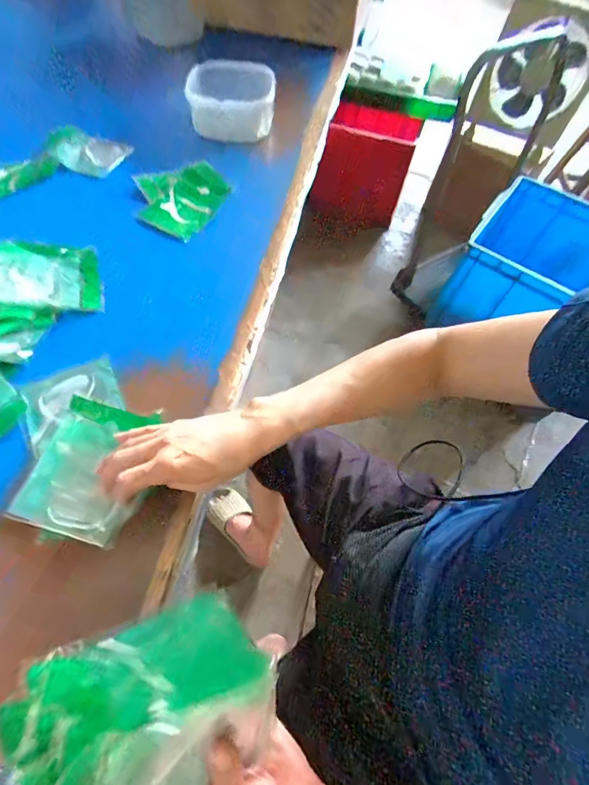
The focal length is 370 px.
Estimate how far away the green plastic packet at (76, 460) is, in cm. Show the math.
Edges: (128, 411), (55, 535)
Physical size ≈ 14.7 cm
Size in pixels = √((128 − 55)² + (535 − 411)²) = 144 px
Distance from the camera = focal length × physical size ÷ size in pixels = 370 × 14.7 ÷ 144 = 37.8 cm
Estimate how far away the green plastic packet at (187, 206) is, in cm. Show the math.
Edges: (137, 188), (230, 188)
Physical size ≈ 15.5 cm
Size in pixels = 230 − 137 = 93 px
Distance from the camera = focal length × physical size ÷ size in pixels = 370 × 15.5 ÷ 93 = 61.7 cm
